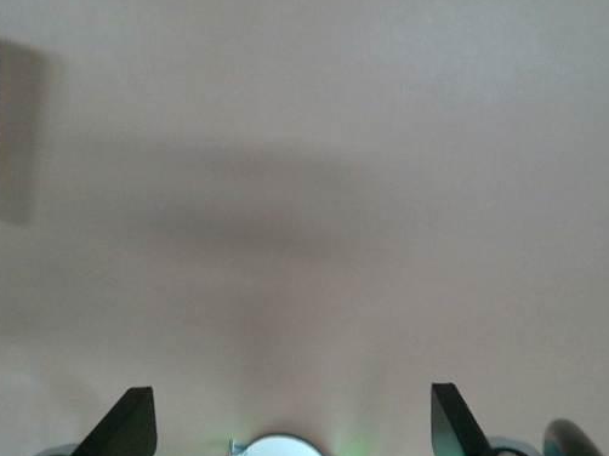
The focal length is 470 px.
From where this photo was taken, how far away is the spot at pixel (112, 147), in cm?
approximately 64.7 cm

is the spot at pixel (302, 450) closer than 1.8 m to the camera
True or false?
true

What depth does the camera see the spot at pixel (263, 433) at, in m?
approximately 0.742 m

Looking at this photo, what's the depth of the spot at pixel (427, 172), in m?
approximately 0.587 m

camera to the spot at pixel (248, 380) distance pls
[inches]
approximately 28.3 in

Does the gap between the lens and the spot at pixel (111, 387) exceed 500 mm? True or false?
true

